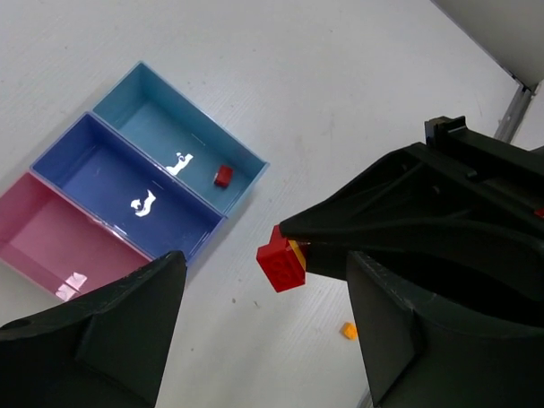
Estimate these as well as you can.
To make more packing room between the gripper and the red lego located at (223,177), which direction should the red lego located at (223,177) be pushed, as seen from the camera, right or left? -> left
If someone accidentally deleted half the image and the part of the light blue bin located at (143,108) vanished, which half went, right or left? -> left
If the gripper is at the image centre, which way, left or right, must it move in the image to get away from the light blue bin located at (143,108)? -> right
